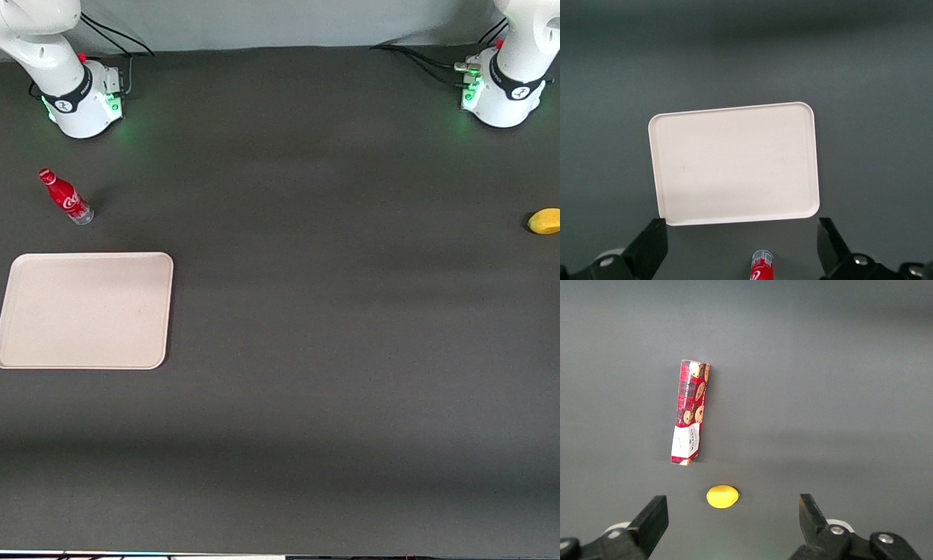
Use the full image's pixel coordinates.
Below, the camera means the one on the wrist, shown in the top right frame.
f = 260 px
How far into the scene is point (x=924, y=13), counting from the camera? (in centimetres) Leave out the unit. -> 53.3
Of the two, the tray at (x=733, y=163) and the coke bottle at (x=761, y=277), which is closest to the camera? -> coke bottle
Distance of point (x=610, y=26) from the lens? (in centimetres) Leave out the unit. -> 58.9
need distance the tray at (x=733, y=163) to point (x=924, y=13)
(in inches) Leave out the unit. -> 21.2
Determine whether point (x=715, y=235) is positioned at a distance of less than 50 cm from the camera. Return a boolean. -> false
